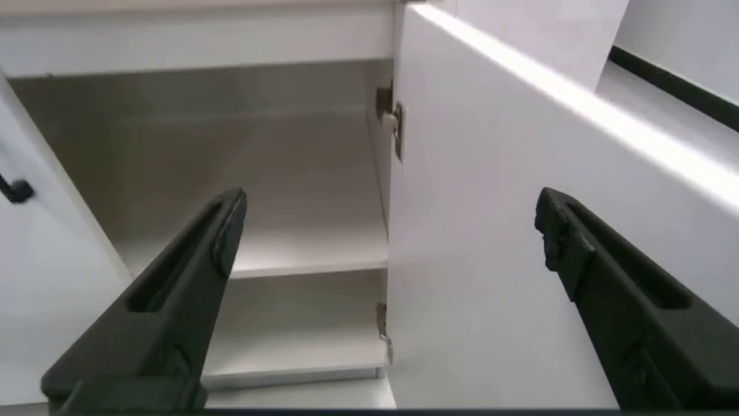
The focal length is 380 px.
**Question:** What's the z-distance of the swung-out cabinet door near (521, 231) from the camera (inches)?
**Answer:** Maybe 7.1 inches.

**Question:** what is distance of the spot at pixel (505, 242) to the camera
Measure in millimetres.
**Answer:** I'd estimate 199 millimetres.

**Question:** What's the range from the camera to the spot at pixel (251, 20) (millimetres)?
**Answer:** Close to 306 millimetres.

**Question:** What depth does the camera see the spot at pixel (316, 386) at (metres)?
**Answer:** Estimated at 0.791 metres.

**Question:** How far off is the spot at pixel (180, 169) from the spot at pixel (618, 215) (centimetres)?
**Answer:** It comes to 73.3 centimetres.

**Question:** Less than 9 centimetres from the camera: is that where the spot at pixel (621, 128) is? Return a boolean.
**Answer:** false

